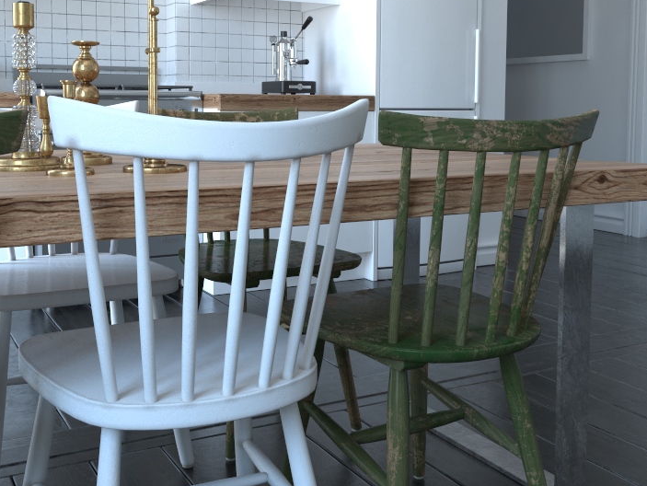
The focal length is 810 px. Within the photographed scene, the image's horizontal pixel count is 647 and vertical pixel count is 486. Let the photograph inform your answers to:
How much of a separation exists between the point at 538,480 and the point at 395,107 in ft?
8.23

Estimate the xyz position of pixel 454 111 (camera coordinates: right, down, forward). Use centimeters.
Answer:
(64, -64, 396)

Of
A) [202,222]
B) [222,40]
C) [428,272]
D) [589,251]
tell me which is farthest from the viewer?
[222,40]

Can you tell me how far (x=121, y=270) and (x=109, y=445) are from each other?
0.84 metres

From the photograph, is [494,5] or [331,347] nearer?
[331,347]

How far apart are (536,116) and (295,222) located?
512 centimetres

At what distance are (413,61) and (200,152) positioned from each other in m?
2.99

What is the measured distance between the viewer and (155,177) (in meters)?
1.31

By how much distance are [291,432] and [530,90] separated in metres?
5.18

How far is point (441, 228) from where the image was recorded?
1.28 meters

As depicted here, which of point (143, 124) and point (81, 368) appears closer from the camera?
point (143, 124)

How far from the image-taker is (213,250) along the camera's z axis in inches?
85.4

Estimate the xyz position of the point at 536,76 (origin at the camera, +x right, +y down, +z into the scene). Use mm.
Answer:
(1561, -1221, 5923)

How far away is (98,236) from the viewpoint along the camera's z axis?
3.44 feet

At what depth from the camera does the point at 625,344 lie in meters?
2.91

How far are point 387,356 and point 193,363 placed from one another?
0.39 metres

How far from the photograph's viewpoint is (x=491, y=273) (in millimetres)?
4101

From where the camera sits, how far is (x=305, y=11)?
166 inches

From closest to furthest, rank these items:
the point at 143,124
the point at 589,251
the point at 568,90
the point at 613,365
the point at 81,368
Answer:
the point at 143,124 → the point at 81,368 → the point at 589,251 → the point at 613,365 → the point at 568,90

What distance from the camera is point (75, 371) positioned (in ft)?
3.94

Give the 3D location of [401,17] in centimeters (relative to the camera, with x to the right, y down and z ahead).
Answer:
(37, -106, 374)

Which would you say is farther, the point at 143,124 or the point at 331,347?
the point at 331,347

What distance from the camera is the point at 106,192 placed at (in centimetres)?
105
